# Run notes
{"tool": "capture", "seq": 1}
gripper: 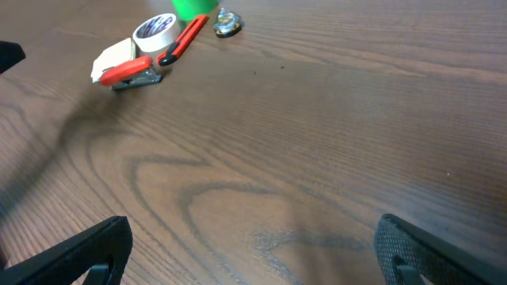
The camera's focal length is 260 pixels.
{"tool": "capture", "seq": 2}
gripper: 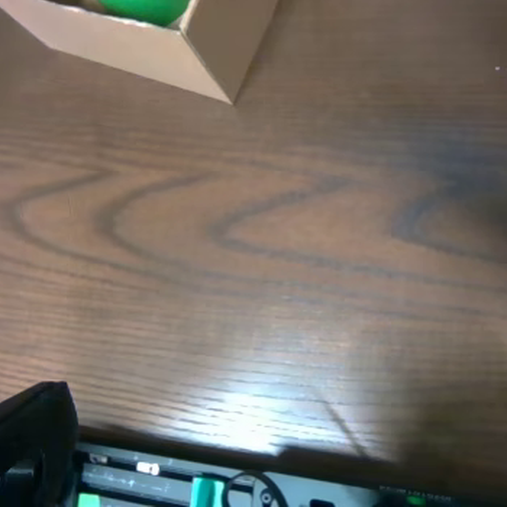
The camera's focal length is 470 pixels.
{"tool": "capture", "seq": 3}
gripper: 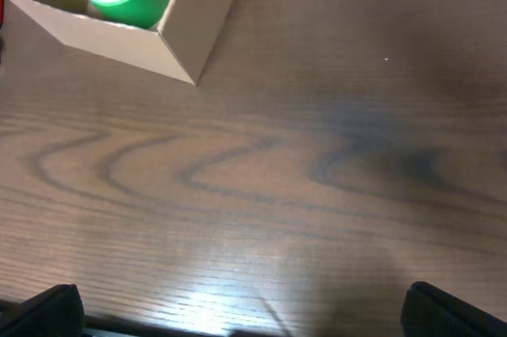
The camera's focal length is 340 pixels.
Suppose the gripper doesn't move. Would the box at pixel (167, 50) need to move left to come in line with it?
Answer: No.
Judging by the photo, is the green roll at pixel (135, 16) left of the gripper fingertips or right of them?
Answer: Left.
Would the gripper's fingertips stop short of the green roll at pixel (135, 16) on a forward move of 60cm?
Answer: No.
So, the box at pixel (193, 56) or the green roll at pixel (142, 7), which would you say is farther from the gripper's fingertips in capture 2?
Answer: The green roll.
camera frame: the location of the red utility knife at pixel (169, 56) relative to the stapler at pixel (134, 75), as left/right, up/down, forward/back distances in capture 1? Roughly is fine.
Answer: 4cm to the right, then 4cm up, then 3cm forward.
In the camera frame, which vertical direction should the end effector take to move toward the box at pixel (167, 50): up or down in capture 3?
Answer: Up.
